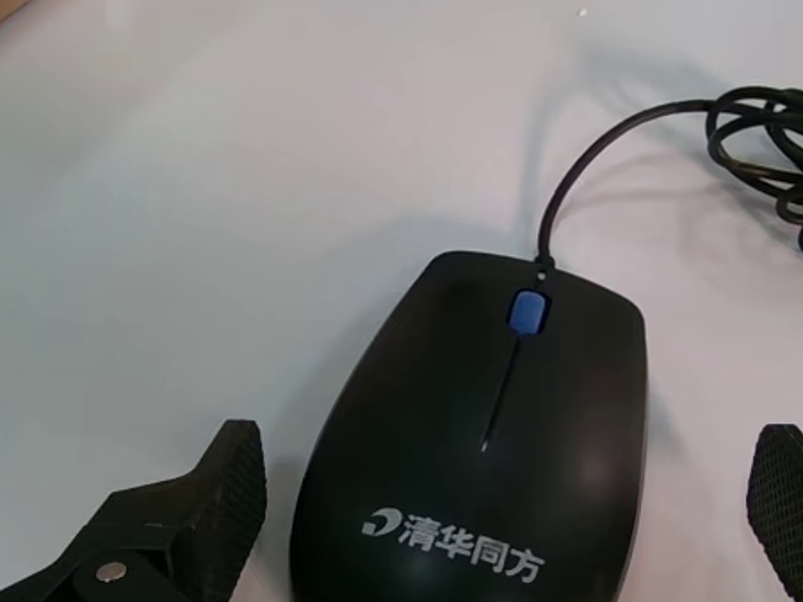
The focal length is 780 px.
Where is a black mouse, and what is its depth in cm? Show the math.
Location: (469, 494)
Endpoints: (312, 457), (627, 562)
Span in pixels = sqrt((627 - 312)^2 + (562 - 457)^2) = 332 px
Real span ≈ 6.2 cm
Depth = focal length * real span / span in pixels = 780 * 6.2 / 332 = 14.6 cm
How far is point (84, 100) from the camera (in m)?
0.232
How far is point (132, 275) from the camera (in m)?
0.200
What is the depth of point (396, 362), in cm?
15.7
